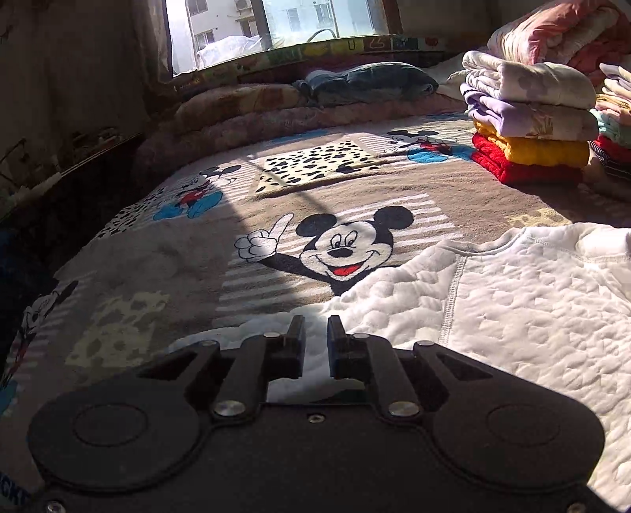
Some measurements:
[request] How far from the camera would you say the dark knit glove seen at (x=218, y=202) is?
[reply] There isn't a dark knit glove in this view.
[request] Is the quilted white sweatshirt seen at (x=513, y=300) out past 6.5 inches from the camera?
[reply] Yes.
